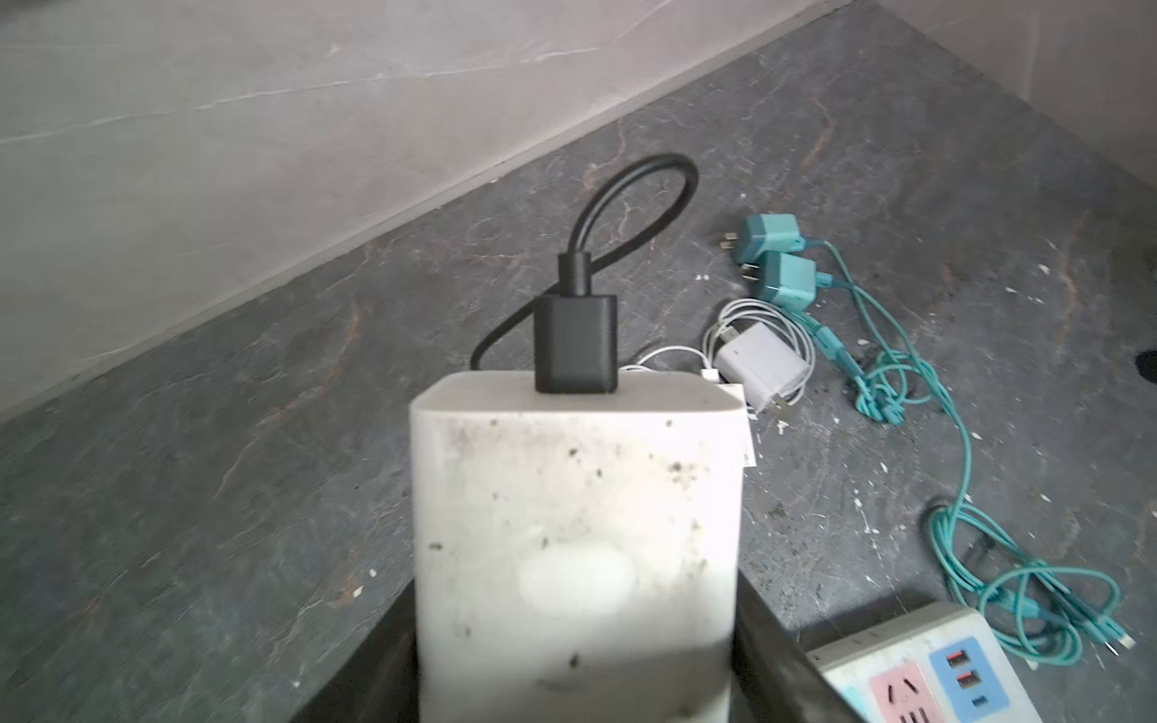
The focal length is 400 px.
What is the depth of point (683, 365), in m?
0.355
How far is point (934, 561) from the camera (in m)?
0.295
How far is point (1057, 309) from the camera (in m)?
0.372
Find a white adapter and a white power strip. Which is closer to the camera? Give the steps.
White adapter: pixel (757, 363), depth ≈ 31.9 cm
White power strip: pixel (925, 669), depth ≈ 24.6 cm
Depths: 24.6 < 31.9
Answer: white power strip
